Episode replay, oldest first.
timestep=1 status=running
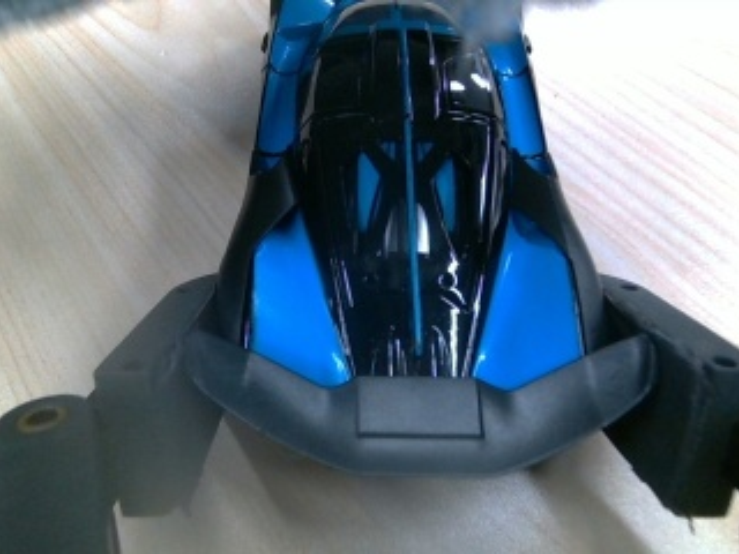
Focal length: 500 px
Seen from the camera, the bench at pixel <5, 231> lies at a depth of 122 mm.
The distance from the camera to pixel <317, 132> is 84 mm.
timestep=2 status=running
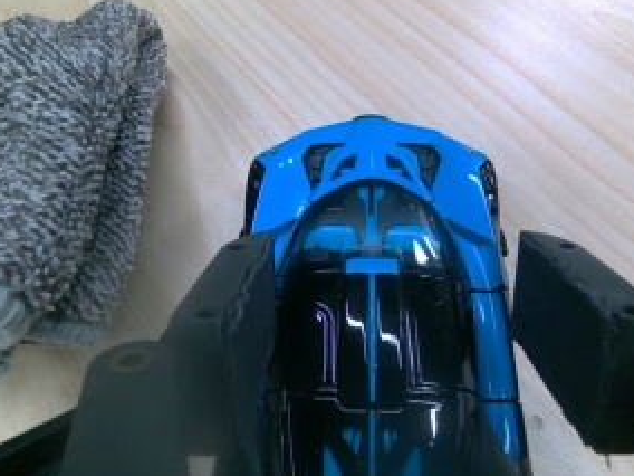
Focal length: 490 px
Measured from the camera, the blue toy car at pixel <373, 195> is 125 mm away.
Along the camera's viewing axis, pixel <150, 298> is 143 mm out.
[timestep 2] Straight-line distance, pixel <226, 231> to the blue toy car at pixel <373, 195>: 51 mm.
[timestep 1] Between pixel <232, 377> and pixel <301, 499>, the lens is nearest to pixel <232, 377>.
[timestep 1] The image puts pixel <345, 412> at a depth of 60 mm.
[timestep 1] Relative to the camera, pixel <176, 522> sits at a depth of 89 mm.
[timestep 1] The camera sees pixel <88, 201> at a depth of 127 mm.
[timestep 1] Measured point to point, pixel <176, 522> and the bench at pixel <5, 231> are 85 mm apart.
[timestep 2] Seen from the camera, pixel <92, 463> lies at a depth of 49 mm.
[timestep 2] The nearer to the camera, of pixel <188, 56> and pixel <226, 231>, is pixel <226, 231>.
